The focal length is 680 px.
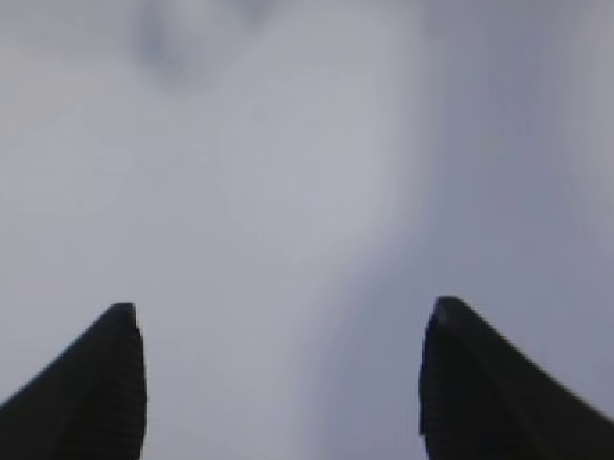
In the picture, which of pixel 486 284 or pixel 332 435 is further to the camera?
pixel 332 435

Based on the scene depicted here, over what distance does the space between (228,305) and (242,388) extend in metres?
0.039

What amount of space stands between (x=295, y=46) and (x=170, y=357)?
0.138m

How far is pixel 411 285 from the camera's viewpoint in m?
0.257

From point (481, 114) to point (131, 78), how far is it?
12.1 centimetres

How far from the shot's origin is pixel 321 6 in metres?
0.218

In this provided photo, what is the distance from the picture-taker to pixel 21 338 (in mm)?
286

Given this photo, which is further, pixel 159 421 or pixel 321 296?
pixel 159 421

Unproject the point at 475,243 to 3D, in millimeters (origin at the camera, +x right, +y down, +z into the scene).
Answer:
(60, 5, 248)

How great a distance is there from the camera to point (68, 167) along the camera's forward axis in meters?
0.252

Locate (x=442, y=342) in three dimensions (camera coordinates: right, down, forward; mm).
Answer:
(21, 17, 108)

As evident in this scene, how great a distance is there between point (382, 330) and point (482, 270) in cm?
4.5

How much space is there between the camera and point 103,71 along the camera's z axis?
0.235 m

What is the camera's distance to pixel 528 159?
232 mm

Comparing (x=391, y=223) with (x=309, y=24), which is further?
(x=391, y=223)

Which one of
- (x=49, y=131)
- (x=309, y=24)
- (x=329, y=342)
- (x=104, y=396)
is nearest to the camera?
(x=104, y=396)

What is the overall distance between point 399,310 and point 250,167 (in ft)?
0.257

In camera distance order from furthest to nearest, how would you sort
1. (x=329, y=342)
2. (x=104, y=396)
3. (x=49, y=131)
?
(x=329, y=342) > (x=49, y=131) > (x=104, y=396)

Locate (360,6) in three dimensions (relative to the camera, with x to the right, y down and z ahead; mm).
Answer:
(17, -72, 217)

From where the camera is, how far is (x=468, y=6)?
0.214 m

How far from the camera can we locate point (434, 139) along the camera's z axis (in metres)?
0.233

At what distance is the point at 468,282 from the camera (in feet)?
0.834

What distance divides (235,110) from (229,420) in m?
0.134
